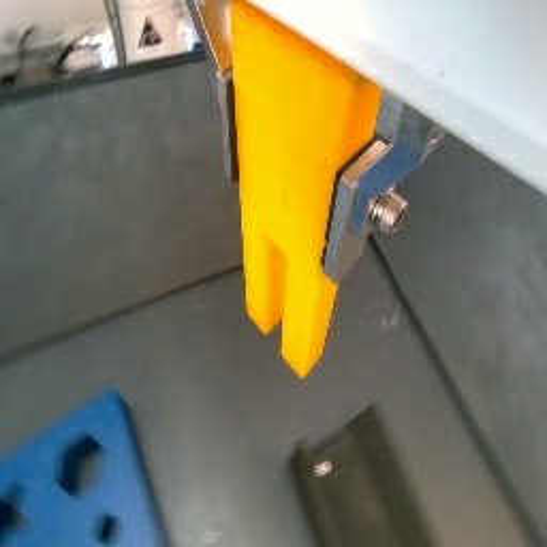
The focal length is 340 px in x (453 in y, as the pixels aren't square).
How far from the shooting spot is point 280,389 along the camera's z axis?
0.42 metres

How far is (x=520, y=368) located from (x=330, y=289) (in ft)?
1.15

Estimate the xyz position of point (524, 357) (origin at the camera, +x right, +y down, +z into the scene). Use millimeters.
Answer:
(299, 72, 385)

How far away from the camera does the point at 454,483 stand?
0.38m

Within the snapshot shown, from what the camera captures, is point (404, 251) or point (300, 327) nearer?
point (300, 327)

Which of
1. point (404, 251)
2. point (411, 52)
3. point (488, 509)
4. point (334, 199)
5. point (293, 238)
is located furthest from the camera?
point (404, 251)

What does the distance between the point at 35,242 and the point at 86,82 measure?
0.15 m

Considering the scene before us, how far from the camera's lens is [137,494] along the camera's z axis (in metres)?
0.31

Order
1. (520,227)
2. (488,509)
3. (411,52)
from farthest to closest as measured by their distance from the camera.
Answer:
(520,227) > (488,509) > (411,52)

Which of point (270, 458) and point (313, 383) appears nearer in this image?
point (270, 458)

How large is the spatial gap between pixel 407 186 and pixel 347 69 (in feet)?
1.47

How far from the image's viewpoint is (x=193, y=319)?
0.45m

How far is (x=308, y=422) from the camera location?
1.319 feet

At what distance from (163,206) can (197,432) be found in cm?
21.5

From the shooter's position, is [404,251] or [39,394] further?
[404,251]

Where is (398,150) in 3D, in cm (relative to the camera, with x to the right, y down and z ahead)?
(4.1, -2.9, 10.3)

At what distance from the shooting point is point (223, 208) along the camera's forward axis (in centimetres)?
45.7

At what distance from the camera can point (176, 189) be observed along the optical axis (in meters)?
0.43

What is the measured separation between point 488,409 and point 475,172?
22.8 centimetres

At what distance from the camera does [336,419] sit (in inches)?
15.98

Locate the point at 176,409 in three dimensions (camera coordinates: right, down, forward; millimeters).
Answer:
(-108, 119, 398)

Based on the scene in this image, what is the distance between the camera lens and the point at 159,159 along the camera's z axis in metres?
0.42

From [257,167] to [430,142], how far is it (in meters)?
0.07
